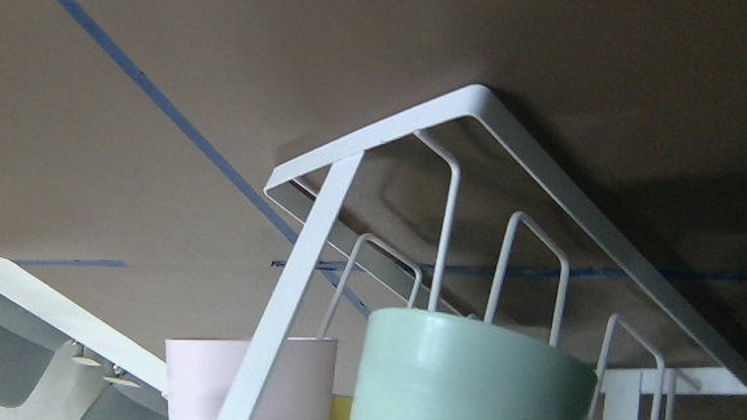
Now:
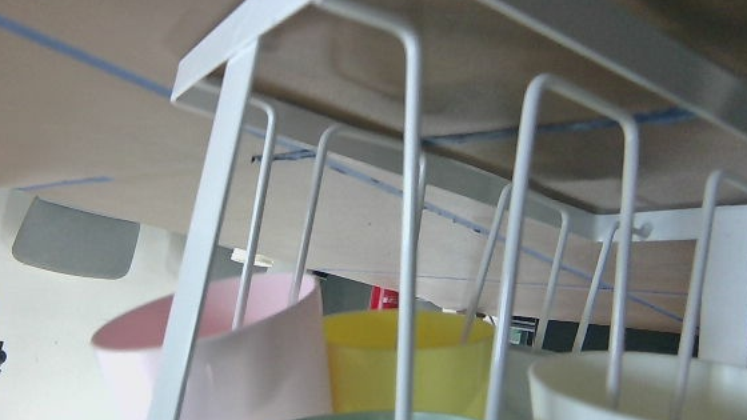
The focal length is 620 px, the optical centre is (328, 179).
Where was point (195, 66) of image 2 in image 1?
[299, 166]
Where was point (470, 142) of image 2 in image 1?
[450, 274]
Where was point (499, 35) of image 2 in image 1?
[497, 189]
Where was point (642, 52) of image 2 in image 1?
[580, 211]
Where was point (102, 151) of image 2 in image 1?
[144, 233]
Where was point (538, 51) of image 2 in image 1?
[518, 205]
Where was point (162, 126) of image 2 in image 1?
[219, 217]
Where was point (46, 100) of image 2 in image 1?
[139, 177]
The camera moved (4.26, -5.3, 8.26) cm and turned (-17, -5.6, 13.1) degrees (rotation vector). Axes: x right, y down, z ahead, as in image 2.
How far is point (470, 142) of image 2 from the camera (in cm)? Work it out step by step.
Same point in image 1: (450, 274)
Lens distortion: small
Without the rotation = (450, 274) rotated by (17, 5.6, -13.1) degrees = (513, 52)
Parallax in y = 52 - 142 = -90 px
Pixels from centre = 52 - 179 = -127 px
Depth = (focal length * move down - pixels from centre * move ahead) / parallax = (620 * (-5.3) - (-127) * 8.26) / (-90) = (-3286 - (-1049.02)) / (-90) = -2236.98 / (-90) = 24.9 cm
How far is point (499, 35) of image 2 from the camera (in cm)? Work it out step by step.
Same point in image 1: (497, 189)
Lens distortion: small
Without the rotation = (497, 189) rotated by (17, 5.6, -13.1) degrees = (550, -51)
Parallax in y = -51 - 35 = -86 px
Pixels from centre = -51 - 179 = -230 px
Depth = (focal length * move down - pixels from centre * move ahead) / parallax = (620 * (-5.3) - (-230) * 8.26) / (-86) = (-3286 - (-1899.8)) / (-86) = -1386.2 / (-86) = 16.1 cm
